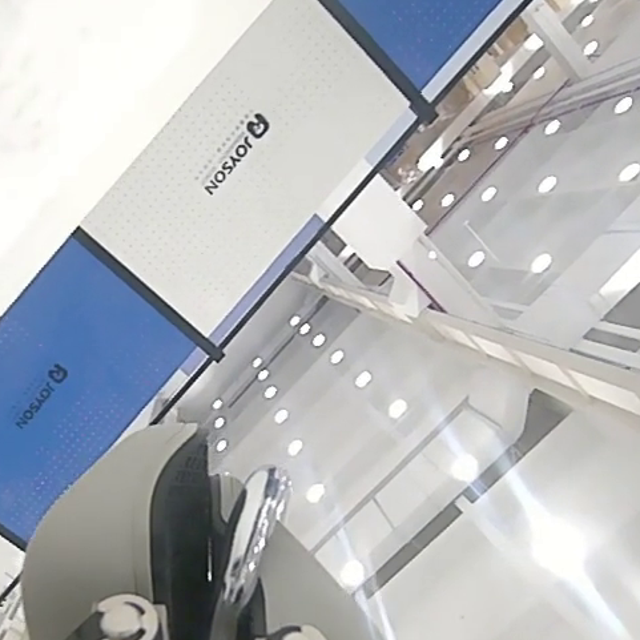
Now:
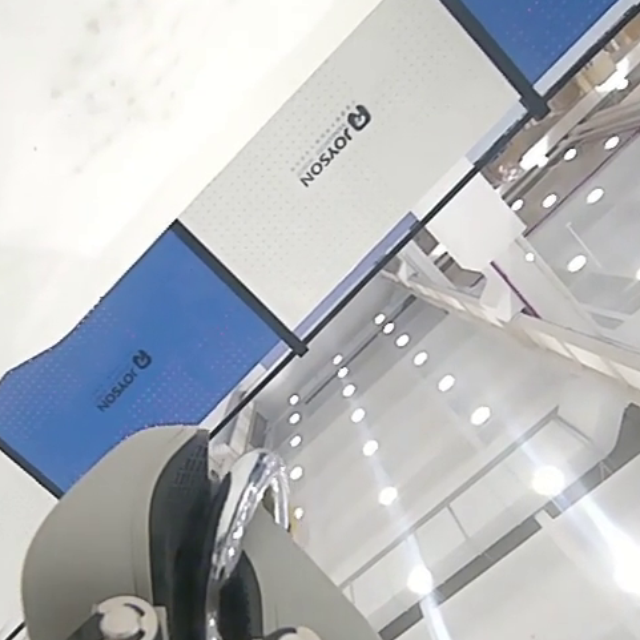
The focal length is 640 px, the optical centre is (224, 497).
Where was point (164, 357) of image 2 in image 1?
[81, 369]
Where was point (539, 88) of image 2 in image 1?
[427, 94]
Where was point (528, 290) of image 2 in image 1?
[433, 286]
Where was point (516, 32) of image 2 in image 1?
[402, 40]
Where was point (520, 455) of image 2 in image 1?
[438, 444]
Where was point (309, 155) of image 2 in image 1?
[211, 163]
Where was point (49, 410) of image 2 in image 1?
out of view
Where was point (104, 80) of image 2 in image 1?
out of view
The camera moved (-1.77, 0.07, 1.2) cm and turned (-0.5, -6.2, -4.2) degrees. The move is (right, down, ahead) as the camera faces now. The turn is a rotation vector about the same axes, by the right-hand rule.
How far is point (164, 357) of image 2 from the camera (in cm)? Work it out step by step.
In image 1: (81, 369)
Lens distortion: small
Without the rotation = (81, 369) rotated by (0.5, 6.2, 4.2) degrees = (162, 358)
Disparity in x = 162 − 164 = -2 px, too small to triangulate
Depth by eye ≈ 331.4 cm
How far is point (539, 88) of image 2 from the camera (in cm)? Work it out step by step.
In image 1: (427, 94)
Lens distortion: too large to triangulate
Depth by eye ≈ 258.0 cm
